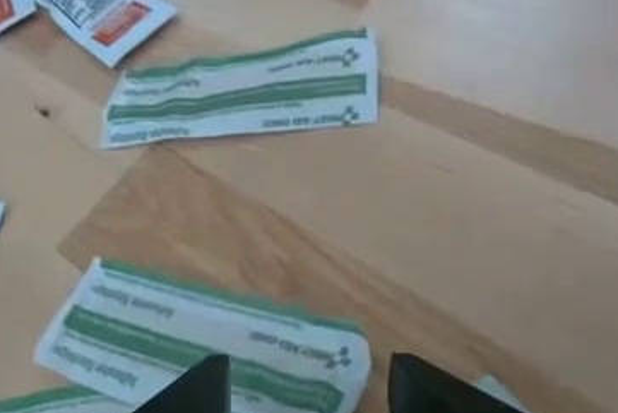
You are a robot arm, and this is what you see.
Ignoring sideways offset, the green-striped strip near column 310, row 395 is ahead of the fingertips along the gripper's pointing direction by 0.013 m.
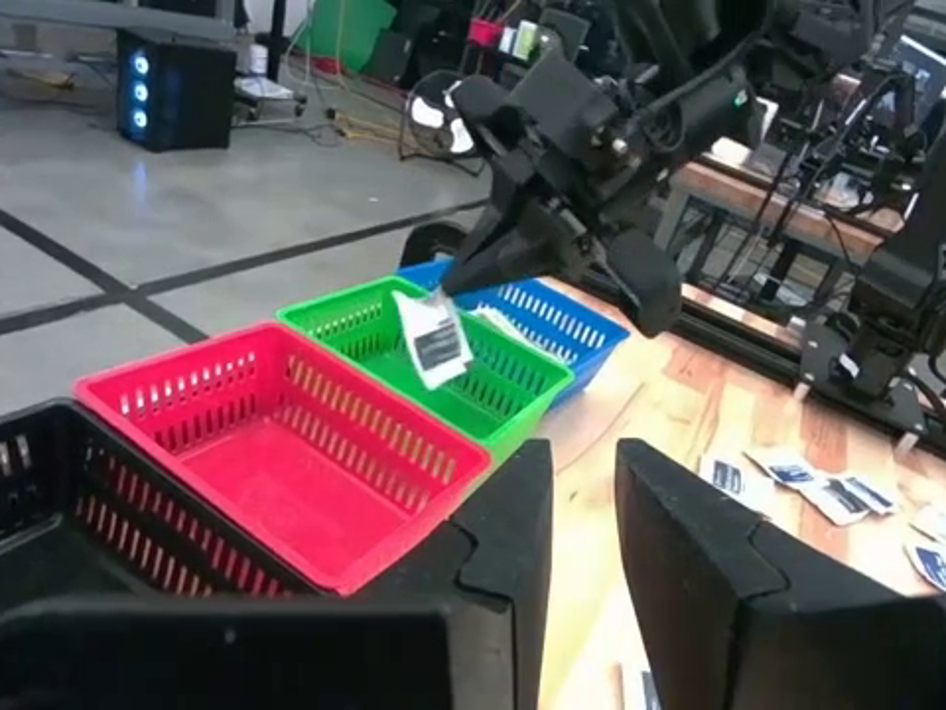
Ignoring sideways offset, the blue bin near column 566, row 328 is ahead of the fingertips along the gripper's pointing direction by 0.404 m.
